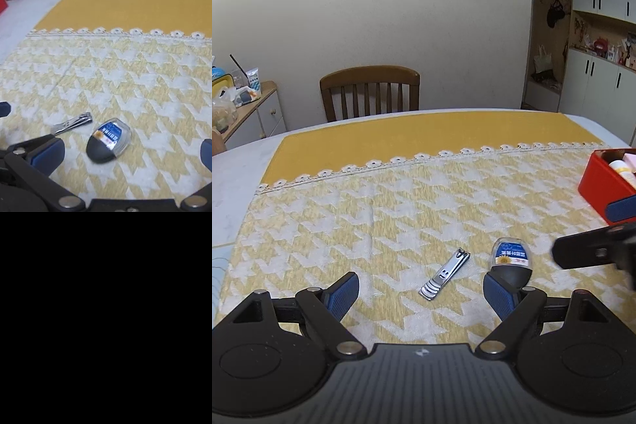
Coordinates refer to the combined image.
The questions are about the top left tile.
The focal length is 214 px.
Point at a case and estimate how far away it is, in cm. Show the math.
Location: (108, 138)
Edge pixels: (90, 160), (126, 124)
Size in pixels = √((126 - 90)² + (160 - 124)²) = 51 px
Physical size ≈ 5.5 cm
Depth = focal length × physical size / size in pixels = 214 × 5.5 / 51 = 23.1 cm
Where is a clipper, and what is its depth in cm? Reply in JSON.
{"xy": [72, 123], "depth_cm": 25.5}
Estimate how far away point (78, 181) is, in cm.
21.0
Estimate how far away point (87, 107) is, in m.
0.273
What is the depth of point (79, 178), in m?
0.212
